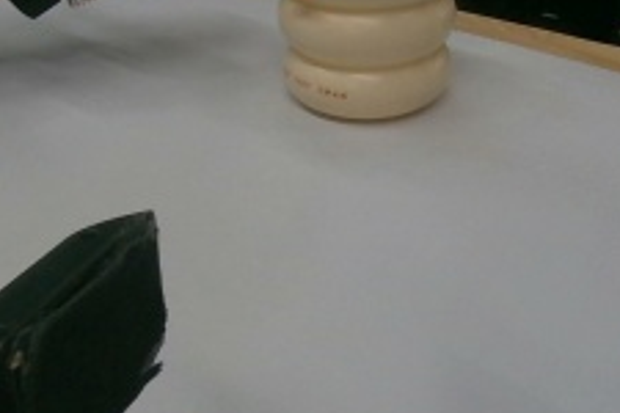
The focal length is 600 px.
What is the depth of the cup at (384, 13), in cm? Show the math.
Physical size ≈ 9.5 cm
Edges: (279, 13), (453, 13)
Size in pixels = 453 − 279 = 174 px
Distance = focal length × physical size ÷ size in pixels = 600 × 9.5 ÷ 174 = 32.8 cm
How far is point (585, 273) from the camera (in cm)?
24.4
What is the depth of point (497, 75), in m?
0.396
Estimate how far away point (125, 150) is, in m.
0.327
